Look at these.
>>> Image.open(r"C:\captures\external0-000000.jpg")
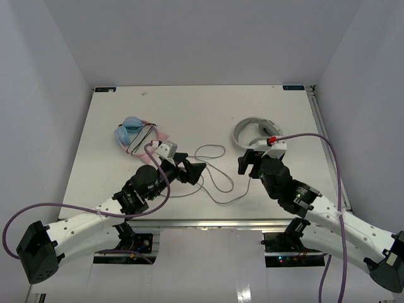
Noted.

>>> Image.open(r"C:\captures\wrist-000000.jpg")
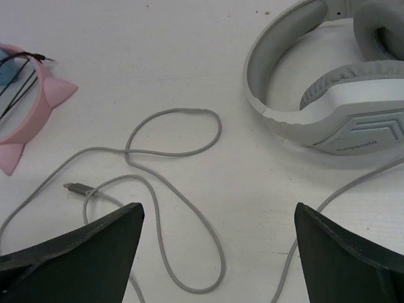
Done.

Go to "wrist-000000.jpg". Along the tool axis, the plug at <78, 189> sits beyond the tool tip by 15 centimetres.
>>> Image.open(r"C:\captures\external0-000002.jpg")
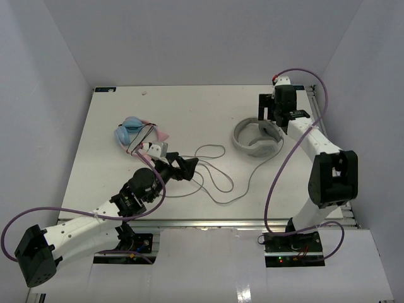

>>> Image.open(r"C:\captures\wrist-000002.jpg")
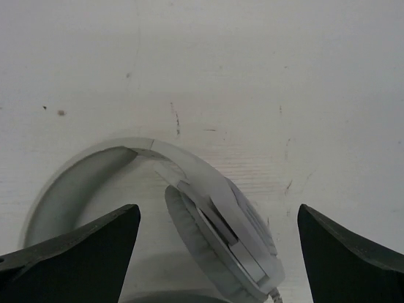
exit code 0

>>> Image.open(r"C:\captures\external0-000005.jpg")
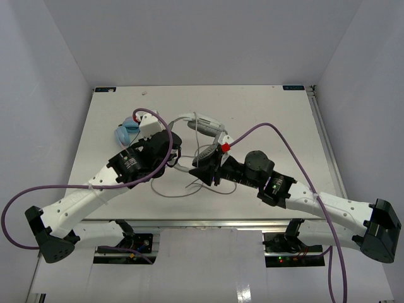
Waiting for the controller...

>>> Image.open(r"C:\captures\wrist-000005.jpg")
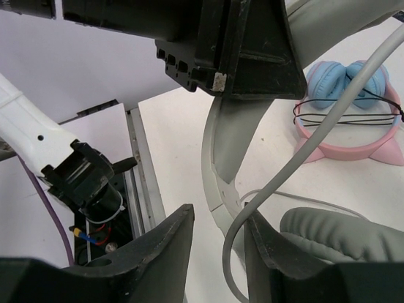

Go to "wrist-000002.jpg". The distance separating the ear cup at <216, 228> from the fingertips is 5 centimetres.
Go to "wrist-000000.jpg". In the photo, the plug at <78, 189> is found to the left of the gripper.
